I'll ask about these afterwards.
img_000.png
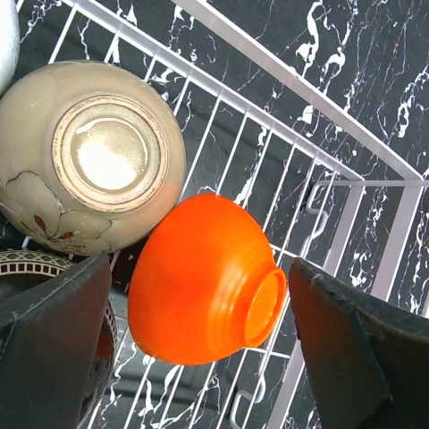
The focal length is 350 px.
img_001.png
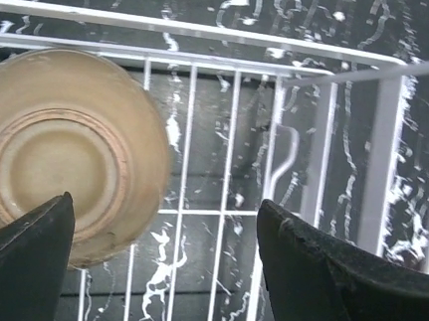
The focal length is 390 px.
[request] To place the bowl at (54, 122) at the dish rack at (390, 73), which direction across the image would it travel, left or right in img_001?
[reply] right
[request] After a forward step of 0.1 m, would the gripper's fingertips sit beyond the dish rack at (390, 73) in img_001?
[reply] yes
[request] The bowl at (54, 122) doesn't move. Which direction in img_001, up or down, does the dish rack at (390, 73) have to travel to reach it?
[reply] down
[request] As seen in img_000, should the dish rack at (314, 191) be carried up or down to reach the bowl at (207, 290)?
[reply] down
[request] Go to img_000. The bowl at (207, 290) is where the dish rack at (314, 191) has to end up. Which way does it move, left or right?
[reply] left
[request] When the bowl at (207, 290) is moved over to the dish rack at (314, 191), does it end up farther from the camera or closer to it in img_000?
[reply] farther
